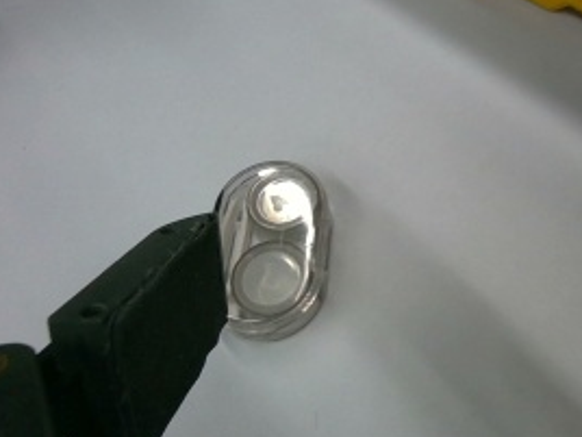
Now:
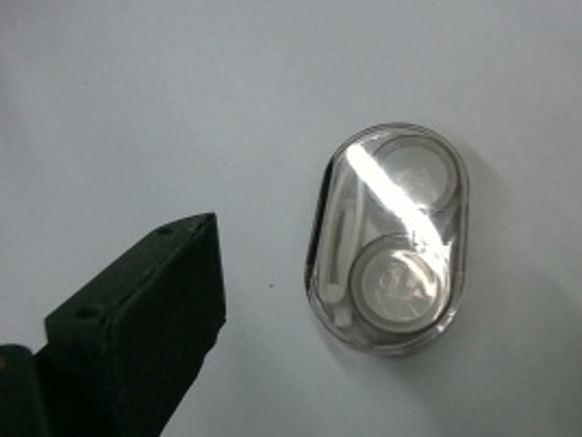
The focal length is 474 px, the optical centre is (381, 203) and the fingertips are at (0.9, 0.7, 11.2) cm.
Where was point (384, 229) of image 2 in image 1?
[261, 239]
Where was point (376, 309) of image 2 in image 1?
[252, 298]
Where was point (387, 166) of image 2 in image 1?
[264, 192]
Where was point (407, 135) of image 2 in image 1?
[280, 169]
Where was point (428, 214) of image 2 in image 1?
[294, 226]
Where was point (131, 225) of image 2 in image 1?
[62, 260]
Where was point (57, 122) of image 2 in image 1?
out of view
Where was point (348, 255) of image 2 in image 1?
[234, 260]
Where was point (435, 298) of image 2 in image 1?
[297, 285]
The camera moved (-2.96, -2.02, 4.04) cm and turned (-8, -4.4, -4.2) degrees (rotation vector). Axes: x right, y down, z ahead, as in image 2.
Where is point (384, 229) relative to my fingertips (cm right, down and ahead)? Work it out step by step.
Match in image 1: (261, 239)
Lens distortion: small
Without the rotation = (261, 239) rotated by (8, 4.4, 4.2) degrees = (299, 165)
Shift in x = 299 - 384 = -85 px
Pixels from centre = 299 - 381 = -82 px
Depth = (focal length * move right - pixels from centre * move ahead) / shift = (474 * (-2.96) - (-82) * 4.04) / (-85) = (-1403.04 - (-331.28)) / (-85) = -1071.76 / (-85) = 12.6 cm
Right of the camera = (x - centre x) * depth / focal length = (384 - 381) * 12.6 / 474 = 0.1 cm
Down from the camera = (y - centre y) * depth / focal length = (229 - 203) * 12.6 / 474 = 0.7 cm
From the fingertips = (right, down, depth) - fingertips = (0.1, 0.7, 12.6) - (0.9, 0.7, 11.2) = (-0.8, 0.0, 1.4) cm
If I closed now, would that point be between the fingertips? maybe
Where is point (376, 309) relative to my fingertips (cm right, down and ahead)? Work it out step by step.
Match in image 1: (252, 298)
Lens distortion: small
Without the rotation = (252, 298) rotated by (8, 4.4, 4.2) degrees = (288, 222)
Shift in x = 288 - 376 = -88 px
Pixels from centre = 288 - 381 = -93 px
Depth = (focal length * move right - pixels from centre * move ahead) / shift = (474 * (-2.96) - (-93) * 4.04) / (-88) = (-1403.04 - (-375.72)) / (-88) = -1027.32 / (-88) = 11.7 cm
Right of the camera = (x - centre x) * depth / focal length = (376 - 381) * 11.7 / 474 = -0.1 cm
Down from the camera = (y - centre y) * depth / focal length = (309 - 203) * 11.7 / 474 = 2.6 cm
From the fingertips = (right, down, depth) - fingertips = (-0.1, 2.6, 11.7) - (0.9, 0.7, 11.2) = (-1.0, 1.9, 0.5) cm
If I closed now, would that point be between the fingertips? no
